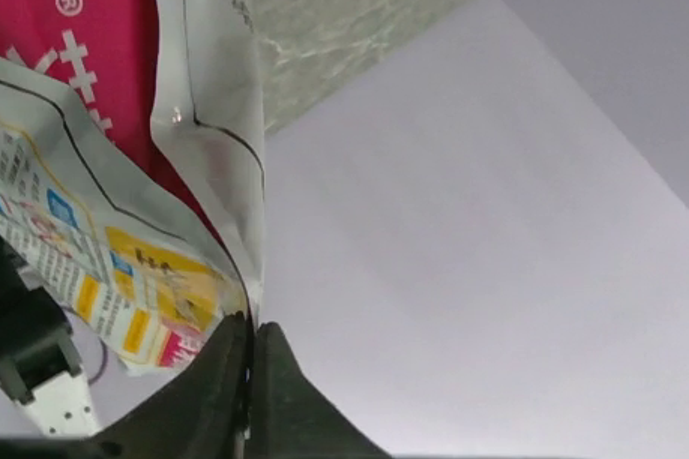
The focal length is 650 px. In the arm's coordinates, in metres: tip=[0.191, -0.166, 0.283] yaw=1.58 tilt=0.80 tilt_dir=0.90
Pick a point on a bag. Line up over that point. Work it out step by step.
Bag: at (42, 18)
Spot straight below the gripper: (110, 142)
Offset right in the image: about 0.005 m (measured parallel to the ground, though from here the point appears left of the landing spot)
Offset up in the image: about 0.012 m
Image right, in the arm's axes = (cos(yaw), sin(yaw)) = (cos(1.58), sin(1.58)) = (-0.009, 1.000)
Image up, in the arm's axes = (-sin(yaw), cos(yaw)) = (-1.000, -0.009)
Move = offset right * image right + offset up * image up = 0.005 * (-0.009, 1.000) + 0.012 * (-1.000, -0.009) = (-0.012, 0.005) m
Target = tip + move = (0.191, -0.166) + (-0.012, 0.005) = (0.179, -0.161) m
Distance to move = sqrt((-0.012)^2 + 0.005^2) = 0.013 m
Lined up already (within 0.02 m)? 0.013 < 0.02, so yes
